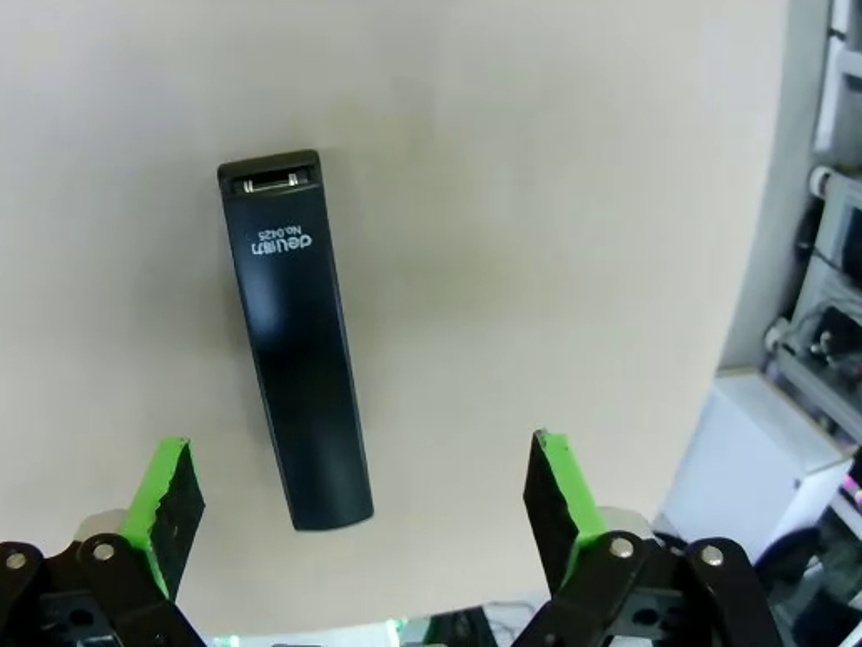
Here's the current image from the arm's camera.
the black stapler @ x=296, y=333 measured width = 1.1 inches
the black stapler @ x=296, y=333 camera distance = 6.6 inches
